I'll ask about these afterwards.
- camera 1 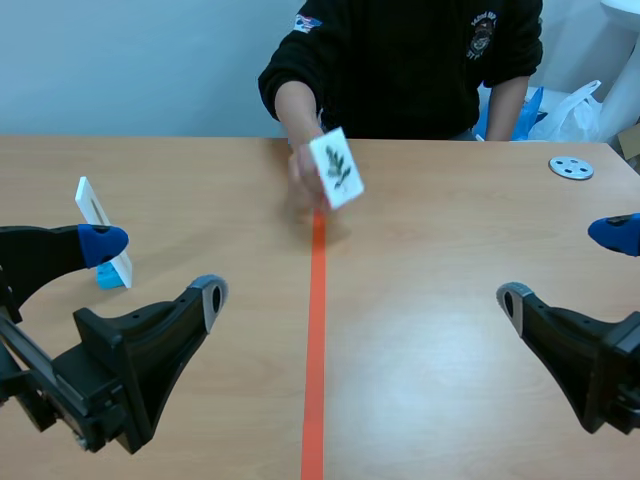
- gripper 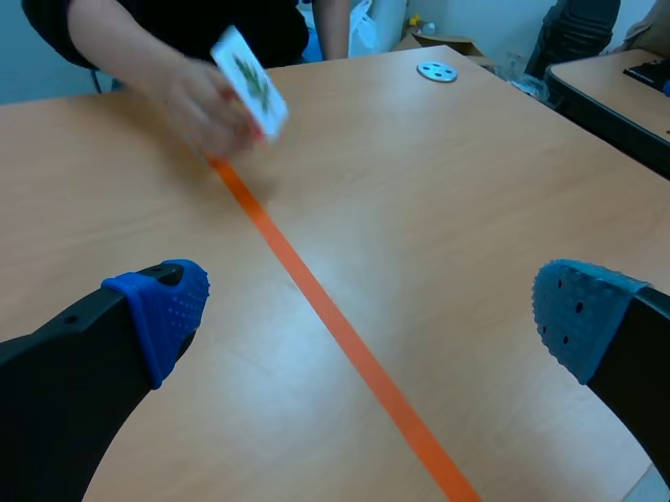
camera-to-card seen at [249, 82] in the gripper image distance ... 15.0 inches
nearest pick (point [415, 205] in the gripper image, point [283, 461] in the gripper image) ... Point [283, 461] in the gripper image
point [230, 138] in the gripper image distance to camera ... 16.1 inches
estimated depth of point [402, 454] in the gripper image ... 11.6 inches
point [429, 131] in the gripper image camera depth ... 22.8 inches
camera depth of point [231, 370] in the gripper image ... 12.5 inches
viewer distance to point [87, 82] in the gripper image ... 38.1 inches
